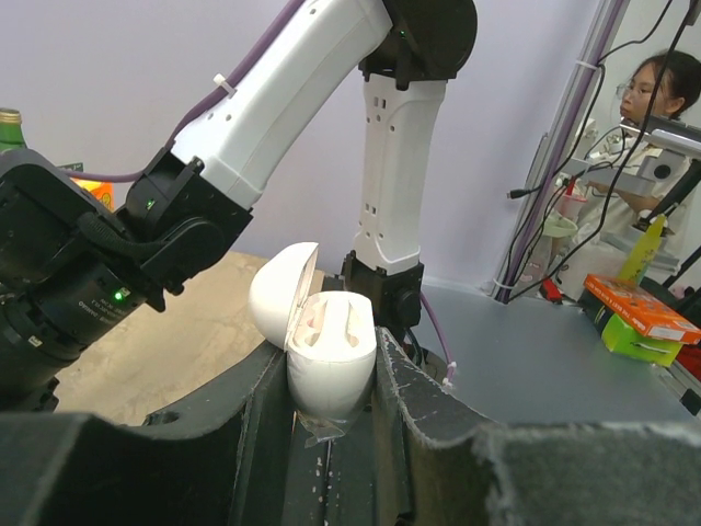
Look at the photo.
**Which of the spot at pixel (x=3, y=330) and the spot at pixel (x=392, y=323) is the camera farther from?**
spot at pixel (x=392, y=323)

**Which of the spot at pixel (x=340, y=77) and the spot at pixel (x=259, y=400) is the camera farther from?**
spot at pixel (x=340, y=77)

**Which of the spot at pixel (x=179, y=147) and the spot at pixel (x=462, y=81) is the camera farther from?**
spot at pixel (x=462, y=81)

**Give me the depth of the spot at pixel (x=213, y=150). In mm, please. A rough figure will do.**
275

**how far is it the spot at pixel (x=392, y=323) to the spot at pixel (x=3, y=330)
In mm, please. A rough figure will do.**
348

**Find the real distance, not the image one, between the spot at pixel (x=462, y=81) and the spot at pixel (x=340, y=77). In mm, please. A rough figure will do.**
443

